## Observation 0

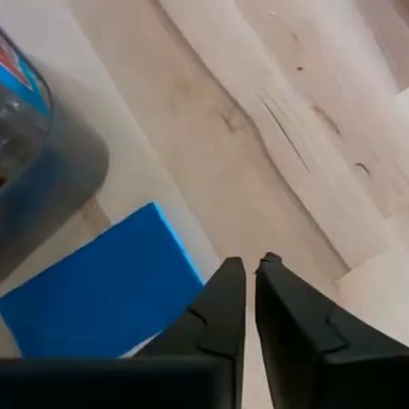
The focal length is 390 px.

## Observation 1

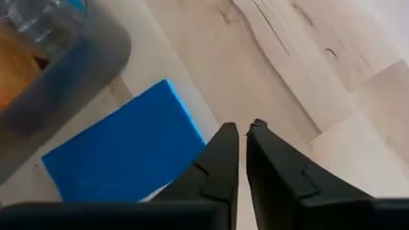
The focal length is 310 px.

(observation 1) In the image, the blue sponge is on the left.
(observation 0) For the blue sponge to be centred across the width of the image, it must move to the right.
